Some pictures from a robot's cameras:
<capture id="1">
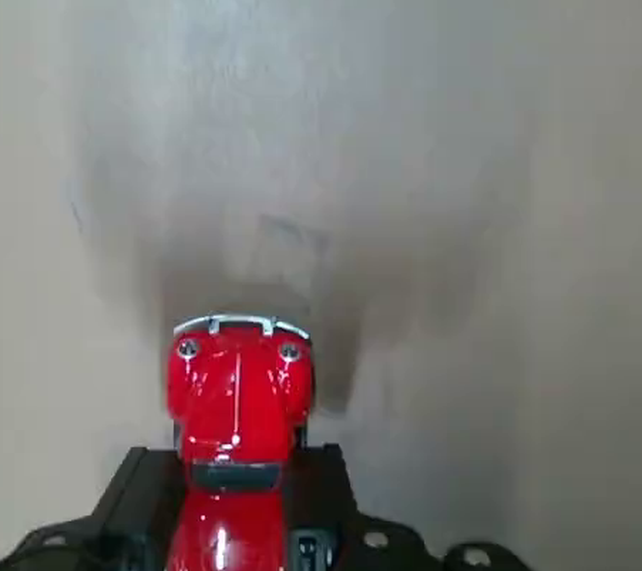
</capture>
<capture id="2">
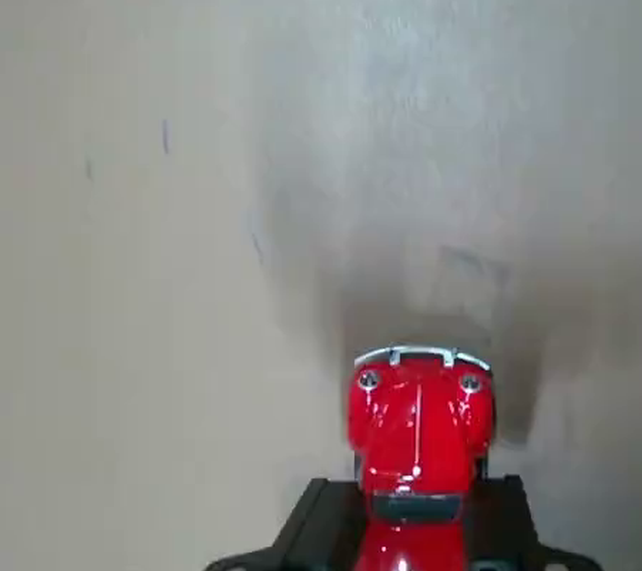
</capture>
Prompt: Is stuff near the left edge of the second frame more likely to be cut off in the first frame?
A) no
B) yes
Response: B

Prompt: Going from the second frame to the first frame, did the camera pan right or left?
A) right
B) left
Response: A

